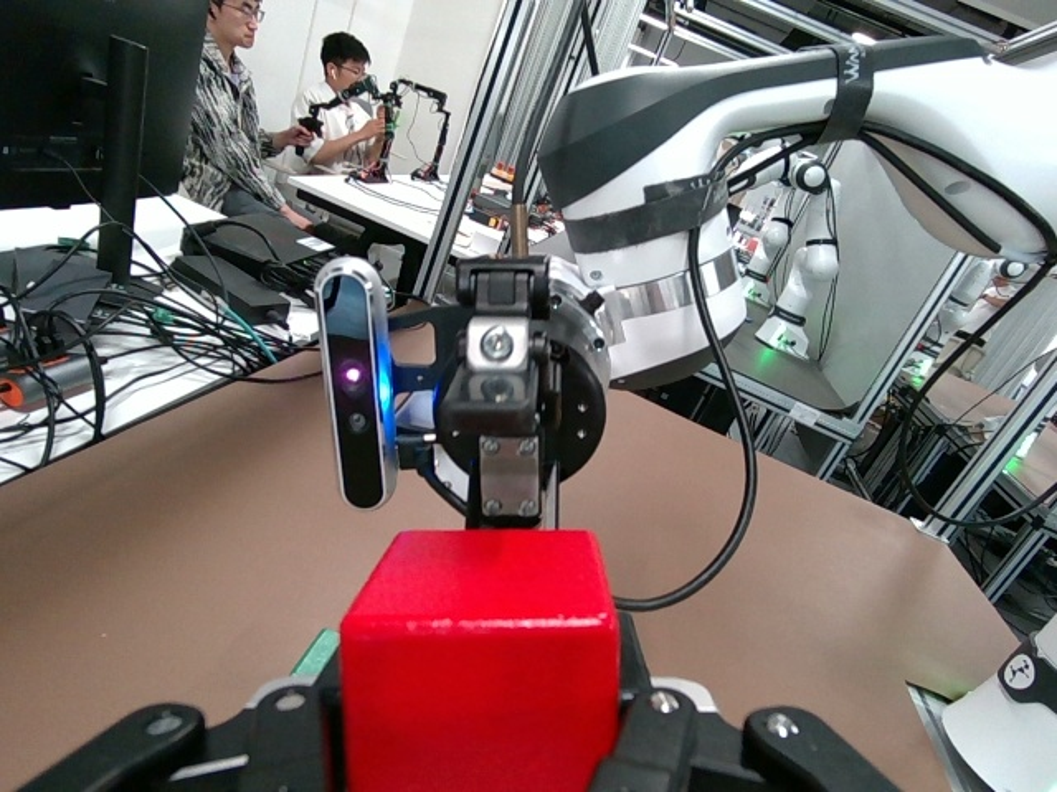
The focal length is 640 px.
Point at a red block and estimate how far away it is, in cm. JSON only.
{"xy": [483, 642], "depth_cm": 11.2}
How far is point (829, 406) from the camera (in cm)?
200.8
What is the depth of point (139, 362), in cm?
76.3
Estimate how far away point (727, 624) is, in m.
0.744
